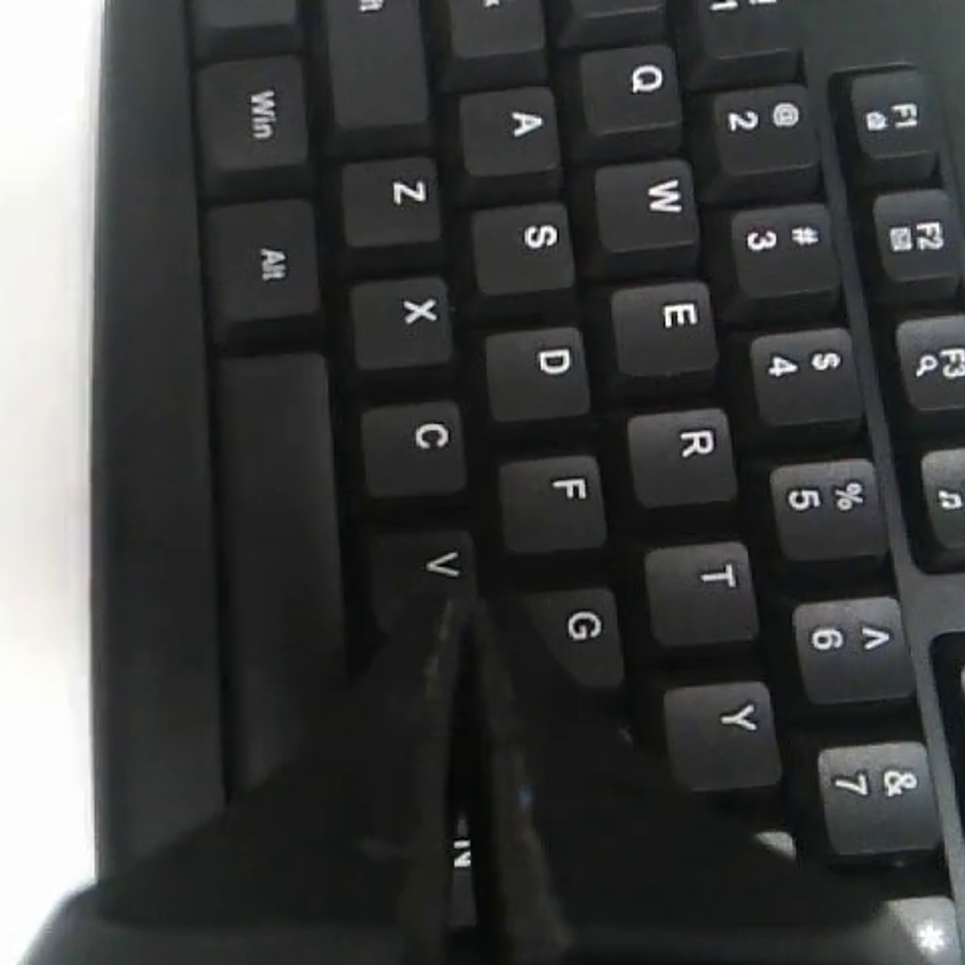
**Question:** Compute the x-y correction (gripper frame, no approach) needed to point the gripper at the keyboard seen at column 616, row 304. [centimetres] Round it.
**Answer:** The gripper should go 2 centimetres right and 4 centimetres up.

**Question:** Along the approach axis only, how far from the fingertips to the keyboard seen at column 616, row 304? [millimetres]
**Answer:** That'd be 41 millimetres.

